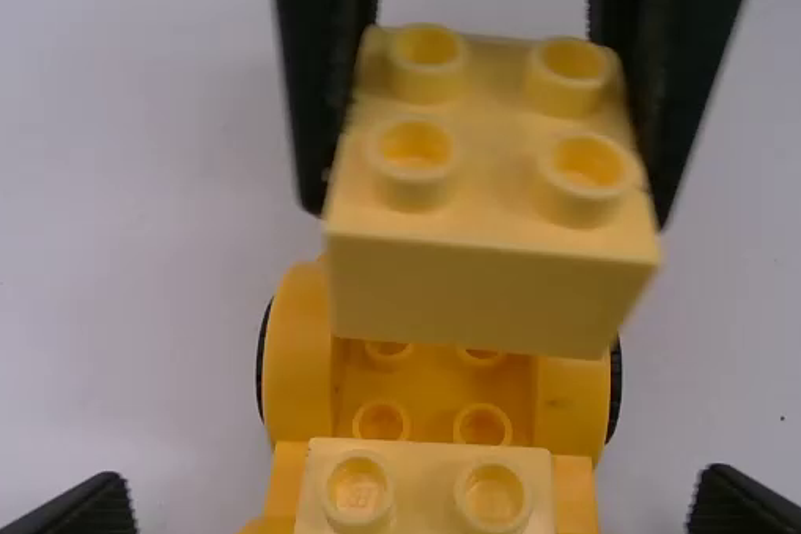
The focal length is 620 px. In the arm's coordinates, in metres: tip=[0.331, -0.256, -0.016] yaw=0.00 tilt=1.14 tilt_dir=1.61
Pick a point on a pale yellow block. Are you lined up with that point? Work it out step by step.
Pale yellow block: at (424, 528)
Going straight down, the gripper lands at: (413, 503)
Error right in the image ≈ 0.003 m
Error up in the image ≈ -0.009 m
Image right, in the arm's axes = (cos(yaw), sin(yaw)) = (cos(0.00), sin(0.00)) = (1.000, 0.000)
Image up, in the arm's axes = (-sin(yaw), cos(yaw)) = (0.000, 1.000)
Move = error right * image right + error up * image up = 0.003 * (1.000, 0.000) + (-0.009) * (0.000, 1.000) = (0.003, -0.009) m
Target = tip + move = (0.331, -0.256) + (0.003, -0.009) = (0.334, -0.265) m
Length of the move = sqrt(0.003^2 + (-0.009)^2) = 0.009 m
Lined up (within 0.02 m)? 0.009 < 0.02, so yes
